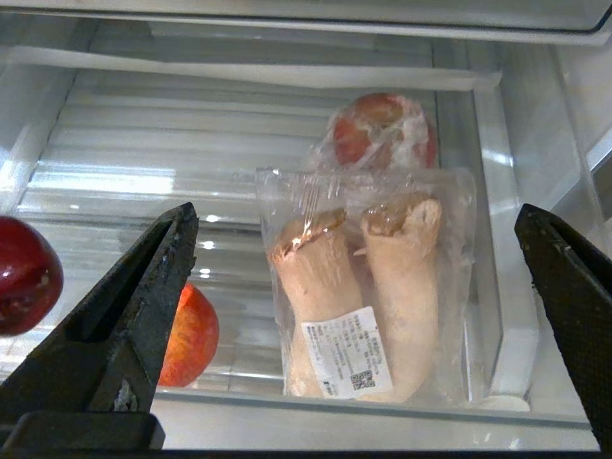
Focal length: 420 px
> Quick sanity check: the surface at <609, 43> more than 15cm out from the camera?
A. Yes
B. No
A. Yes
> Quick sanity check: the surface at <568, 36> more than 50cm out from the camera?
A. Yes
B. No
B. No
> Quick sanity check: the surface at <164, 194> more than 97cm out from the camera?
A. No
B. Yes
A. No
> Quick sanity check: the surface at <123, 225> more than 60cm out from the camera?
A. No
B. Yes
A. No
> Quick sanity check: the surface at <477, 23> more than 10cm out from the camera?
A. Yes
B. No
A. Yes
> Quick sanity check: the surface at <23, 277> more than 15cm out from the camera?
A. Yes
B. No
A. Yes
